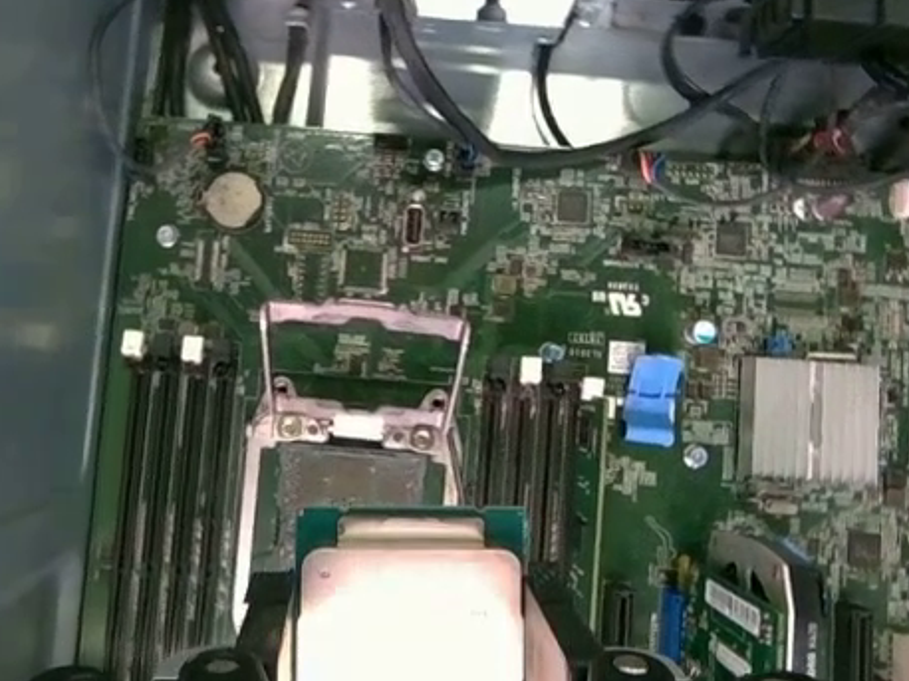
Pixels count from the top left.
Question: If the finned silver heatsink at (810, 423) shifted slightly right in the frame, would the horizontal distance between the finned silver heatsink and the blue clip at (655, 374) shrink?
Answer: no

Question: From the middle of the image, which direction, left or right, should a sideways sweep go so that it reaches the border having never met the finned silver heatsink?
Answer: left

